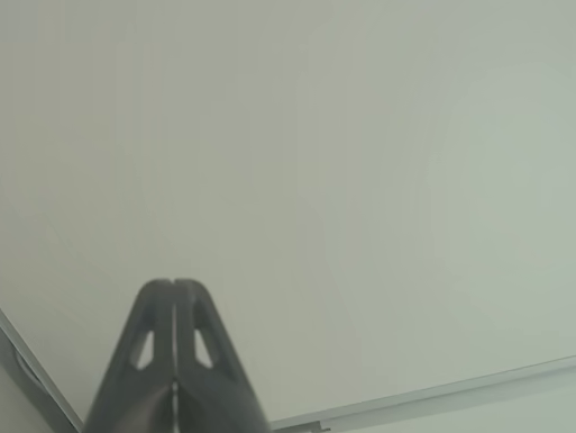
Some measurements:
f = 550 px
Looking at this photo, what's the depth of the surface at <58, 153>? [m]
Approximately 0.608 m.
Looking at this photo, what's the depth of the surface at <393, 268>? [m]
Approximately 0.763 m.
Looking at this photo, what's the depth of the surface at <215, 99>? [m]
Approximately 0.595 m.
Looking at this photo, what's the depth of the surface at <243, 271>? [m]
Approximately 0.741 m.
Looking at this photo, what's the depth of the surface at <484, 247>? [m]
Approximately 0.756 m.
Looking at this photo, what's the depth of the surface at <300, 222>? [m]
Approximately 0.703 m.
